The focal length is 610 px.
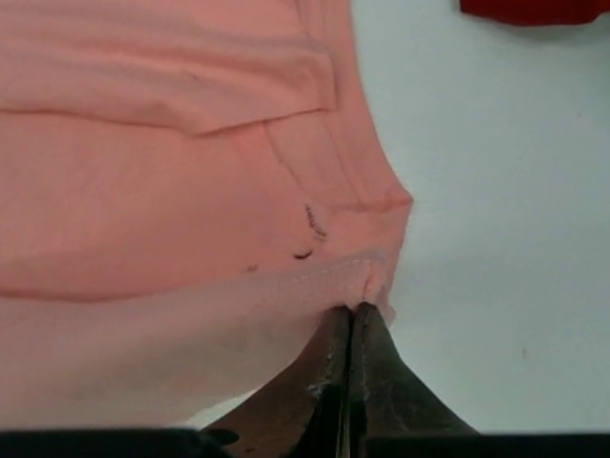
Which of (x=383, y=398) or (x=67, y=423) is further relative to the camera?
(x=67, y=423)

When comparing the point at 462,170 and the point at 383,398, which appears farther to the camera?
the point at 462,170

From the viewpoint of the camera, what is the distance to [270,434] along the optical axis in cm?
7.6

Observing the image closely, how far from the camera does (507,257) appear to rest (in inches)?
15.30

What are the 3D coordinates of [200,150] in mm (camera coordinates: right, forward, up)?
(-58, 354, 44)

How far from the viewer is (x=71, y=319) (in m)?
0.341

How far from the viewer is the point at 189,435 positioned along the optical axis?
35mm

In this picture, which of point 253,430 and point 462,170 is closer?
point 253,430

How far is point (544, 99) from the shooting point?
1.300 ft

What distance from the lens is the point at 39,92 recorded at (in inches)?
13.12

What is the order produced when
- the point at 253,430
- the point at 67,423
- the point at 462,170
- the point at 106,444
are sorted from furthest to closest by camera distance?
the point at 462,170 > the point at 67,423 > the point at 253,430 > the point at 106,444

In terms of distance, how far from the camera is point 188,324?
1.158ft

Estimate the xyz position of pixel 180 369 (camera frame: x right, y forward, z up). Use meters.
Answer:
(-0.070, 0.355, -0.079)

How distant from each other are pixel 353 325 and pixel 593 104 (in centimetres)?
34.9

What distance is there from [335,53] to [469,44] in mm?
92

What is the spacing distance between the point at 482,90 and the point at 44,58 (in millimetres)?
255

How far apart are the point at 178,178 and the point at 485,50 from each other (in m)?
0.210

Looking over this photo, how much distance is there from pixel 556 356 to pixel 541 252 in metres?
0.071

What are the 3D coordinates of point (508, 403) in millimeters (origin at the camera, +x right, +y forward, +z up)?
(133, 385, -114)

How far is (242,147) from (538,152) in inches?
7.63

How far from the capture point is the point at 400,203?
1.220 feet

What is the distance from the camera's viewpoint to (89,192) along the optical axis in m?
0.345

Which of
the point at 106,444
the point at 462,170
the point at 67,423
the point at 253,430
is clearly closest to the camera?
the point at 106,444
